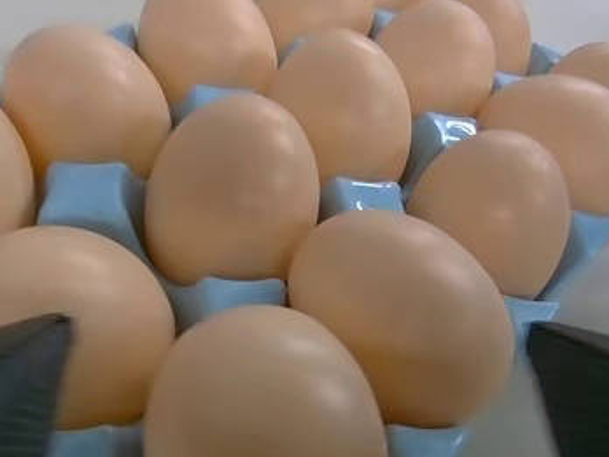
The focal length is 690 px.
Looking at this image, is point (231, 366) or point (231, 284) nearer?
point (231, 366)

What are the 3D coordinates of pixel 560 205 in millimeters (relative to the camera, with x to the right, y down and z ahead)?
(61, -5, 171)

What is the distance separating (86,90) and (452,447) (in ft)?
0.361

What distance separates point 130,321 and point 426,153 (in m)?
0.099

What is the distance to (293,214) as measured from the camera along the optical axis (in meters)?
0.150

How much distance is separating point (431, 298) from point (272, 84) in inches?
3.37

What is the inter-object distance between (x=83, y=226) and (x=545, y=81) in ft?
0.459

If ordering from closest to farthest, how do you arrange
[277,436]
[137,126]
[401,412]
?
[277,436]
[401,412]
[137,126]

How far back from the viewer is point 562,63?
9.52 inches

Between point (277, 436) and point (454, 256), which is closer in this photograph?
point (277, 436)

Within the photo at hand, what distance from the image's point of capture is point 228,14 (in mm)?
196

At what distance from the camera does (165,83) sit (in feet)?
0.635

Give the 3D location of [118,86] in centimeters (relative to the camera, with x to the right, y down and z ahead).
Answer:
(-4.4, -3.3, 16.3)

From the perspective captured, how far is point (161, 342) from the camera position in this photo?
125 millimetres

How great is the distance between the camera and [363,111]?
0.567 ft

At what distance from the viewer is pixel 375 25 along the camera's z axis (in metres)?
0.231

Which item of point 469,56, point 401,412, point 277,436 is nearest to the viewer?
point 277,436

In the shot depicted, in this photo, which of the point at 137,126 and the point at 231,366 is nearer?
the point at 231,366

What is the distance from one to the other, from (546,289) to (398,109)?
5.9 cm

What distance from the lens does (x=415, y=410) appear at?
124 millimetres

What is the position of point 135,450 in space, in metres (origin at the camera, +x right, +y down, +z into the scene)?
(-0.028, 0.037, 0.111)

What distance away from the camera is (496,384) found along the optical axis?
129 mm
